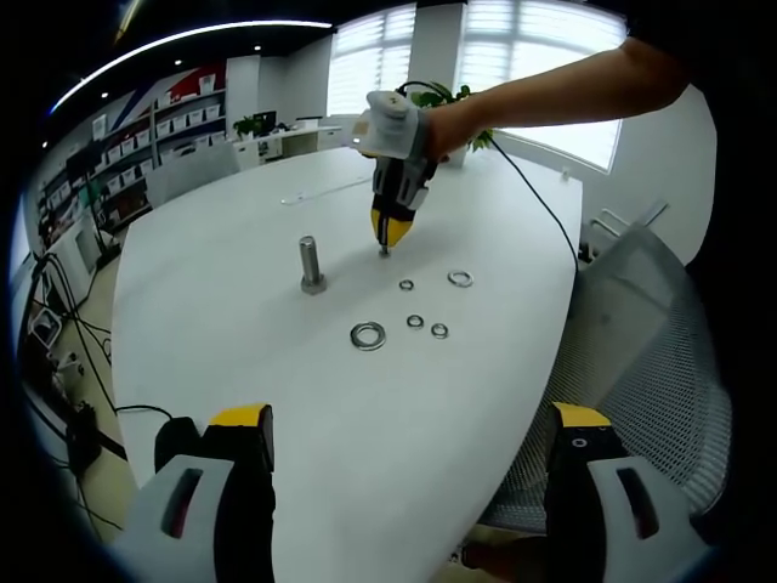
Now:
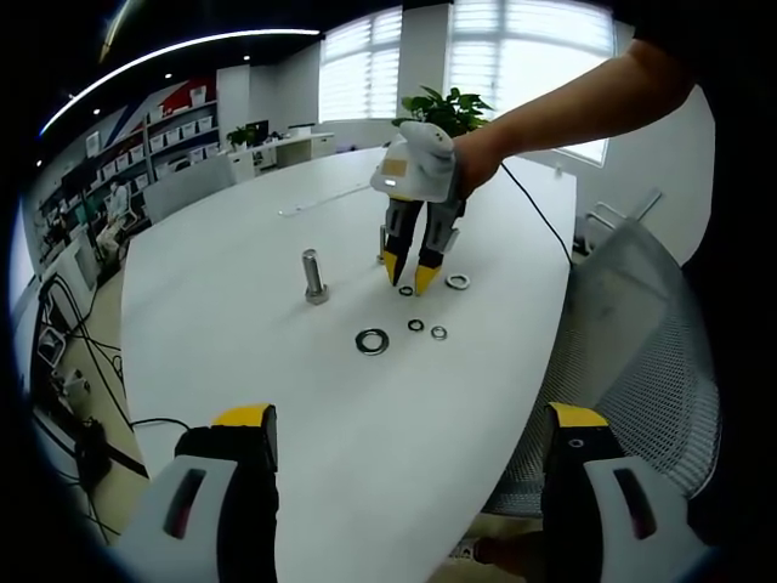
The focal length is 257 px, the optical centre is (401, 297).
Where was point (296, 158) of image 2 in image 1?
[302, 150]
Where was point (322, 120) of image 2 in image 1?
[330, 114]
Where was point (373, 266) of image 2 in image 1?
[373, 259]
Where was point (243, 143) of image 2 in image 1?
[249, 133]
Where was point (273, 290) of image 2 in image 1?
[269, 278]
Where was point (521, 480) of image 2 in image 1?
[520, 492]
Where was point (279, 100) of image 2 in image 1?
[288, 91]
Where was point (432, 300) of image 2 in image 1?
[434, 296]
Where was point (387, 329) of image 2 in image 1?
[385, 324]
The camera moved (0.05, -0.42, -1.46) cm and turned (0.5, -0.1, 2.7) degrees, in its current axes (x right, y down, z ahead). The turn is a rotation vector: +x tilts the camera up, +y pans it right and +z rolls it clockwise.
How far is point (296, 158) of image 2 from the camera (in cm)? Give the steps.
In image 1: (302, 150)
Lens distortion: too large to triangulate
Depth ≈ 280.8 cm
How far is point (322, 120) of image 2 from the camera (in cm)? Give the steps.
In image 1: (330, 114)
Lens distortion: too large to triangulate
Depth ≈ 326.2 cm
